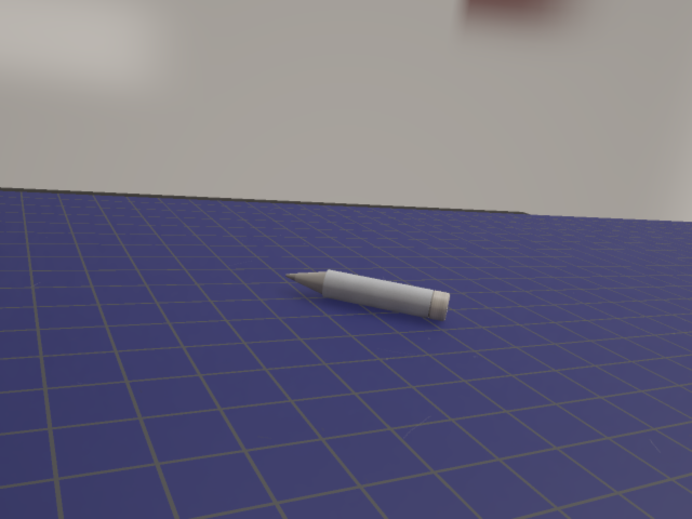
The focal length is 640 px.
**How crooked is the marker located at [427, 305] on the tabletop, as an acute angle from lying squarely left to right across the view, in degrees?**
13

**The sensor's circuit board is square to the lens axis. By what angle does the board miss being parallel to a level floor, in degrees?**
75

